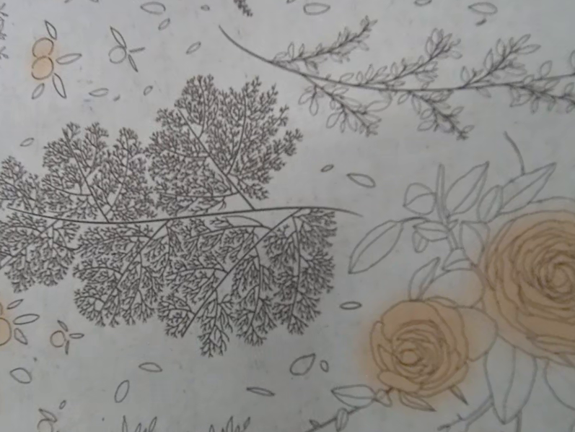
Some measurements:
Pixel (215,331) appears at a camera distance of 0.15 m.
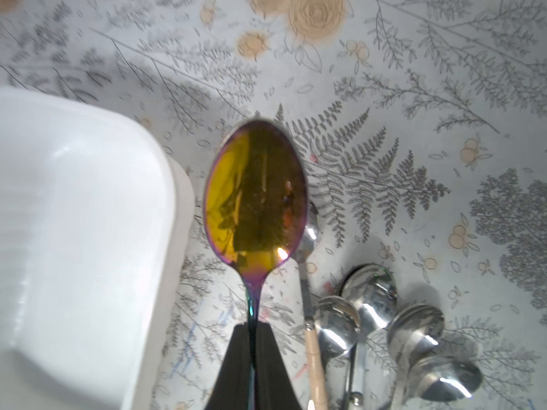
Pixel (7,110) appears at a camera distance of 0.13 m.
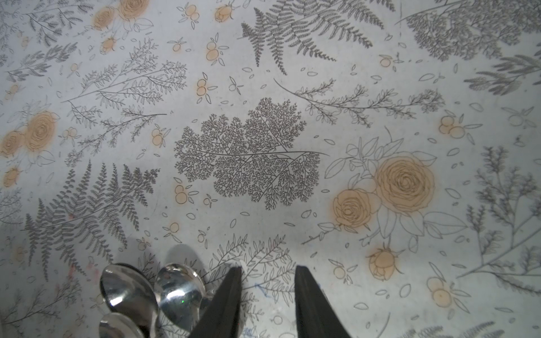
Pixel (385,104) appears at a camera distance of 0.15 m.
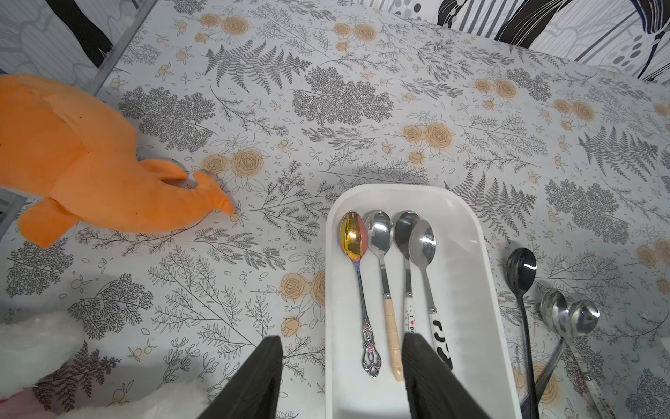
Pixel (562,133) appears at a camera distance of 0.39 m.
